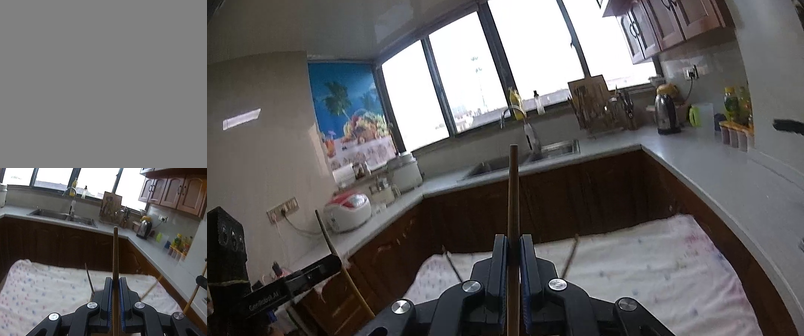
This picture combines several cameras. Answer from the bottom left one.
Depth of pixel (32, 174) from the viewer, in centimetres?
140.3cm.

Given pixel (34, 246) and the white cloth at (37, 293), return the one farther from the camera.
Pixel (34, 246).

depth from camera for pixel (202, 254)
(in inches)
29.9in.

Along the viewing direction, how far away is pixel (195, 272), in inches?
31.6in.

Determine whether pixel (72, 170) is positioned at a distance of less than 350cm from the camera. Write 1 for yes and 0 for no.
1

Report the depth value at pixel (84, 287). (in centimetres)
49.2cm.

